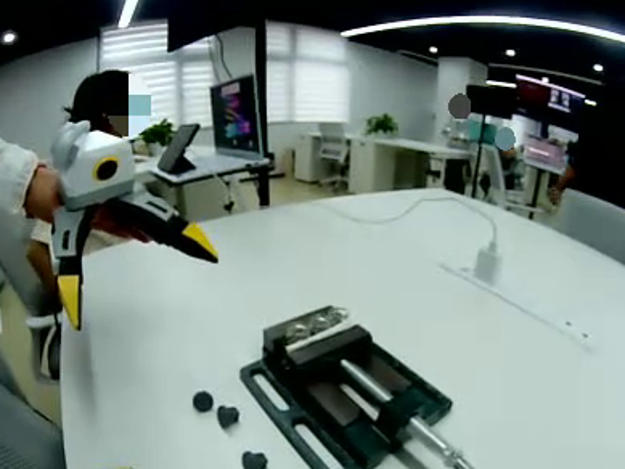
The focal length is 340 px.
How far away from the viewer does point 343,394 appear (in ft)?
0.794

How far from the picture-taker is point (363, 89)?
5.414 meters

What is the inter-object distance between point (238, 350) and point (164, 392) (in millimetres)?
90

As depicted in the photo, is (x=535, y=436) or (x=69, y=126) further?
(x=69, y=126)

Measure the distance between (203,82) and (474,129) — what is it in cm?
346.8

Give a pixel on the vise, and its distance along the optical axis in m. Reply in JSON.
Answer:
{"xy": [336, 391], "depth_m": 0.246}

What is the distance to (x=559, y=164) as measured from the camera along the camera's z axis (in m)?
2.287

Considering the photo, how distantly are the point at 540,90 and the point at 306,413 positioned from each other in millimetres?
3007

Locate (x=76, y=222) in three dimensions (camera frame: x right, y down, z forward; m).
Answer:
(-0.220, -0.025, 0.268)

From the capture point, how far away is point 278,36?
4.474m

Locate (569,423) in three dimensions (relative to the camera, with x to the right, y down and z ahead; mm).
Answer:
(254, 163, 223)

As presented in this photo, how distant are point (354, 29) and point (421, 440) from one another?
5834 millimetres

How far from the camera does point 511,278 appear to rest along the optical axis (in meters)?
0.522

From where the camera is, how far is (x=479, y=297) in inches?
17.73

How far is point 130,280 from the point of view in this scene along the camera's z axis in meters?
0.479

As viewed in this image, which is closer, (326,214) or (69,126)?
(69,126)

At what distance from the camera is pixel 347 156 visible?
14.444 ft

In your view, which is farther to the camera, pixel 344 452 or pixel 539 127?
pixel 539 127
